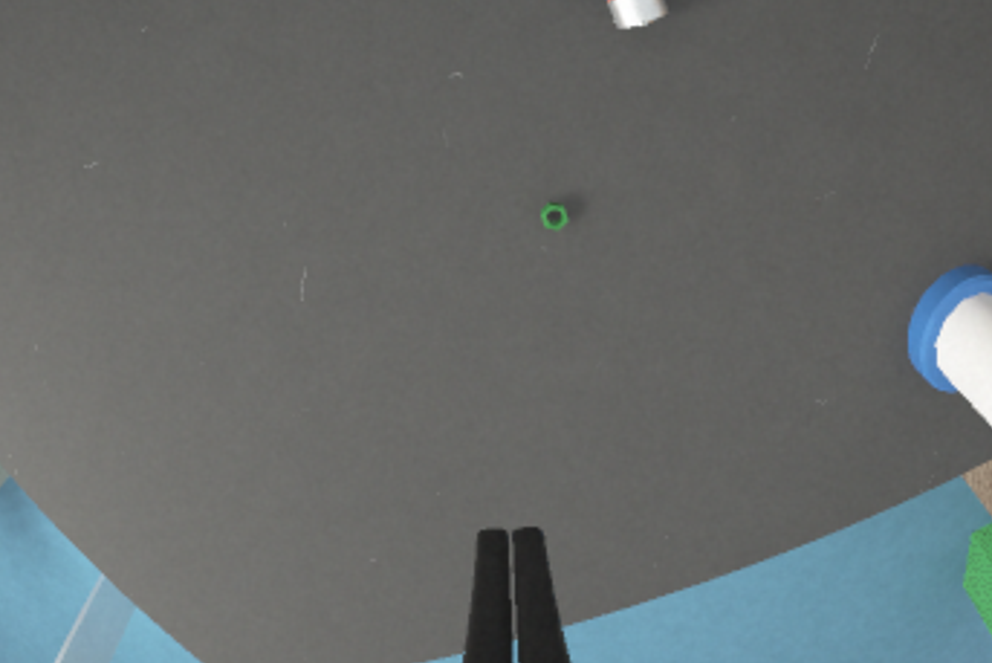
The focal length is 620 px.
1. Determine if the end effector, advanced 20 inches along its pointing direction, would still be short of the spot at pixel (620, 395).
No.
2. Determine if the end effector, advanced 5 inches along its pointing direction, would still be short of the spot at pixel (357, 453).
Yes.
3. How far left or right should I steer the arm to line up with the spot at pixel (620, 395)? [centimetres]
Right: 7.4 centimetres.
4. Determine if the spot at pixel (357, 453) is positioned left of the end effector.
Yes.
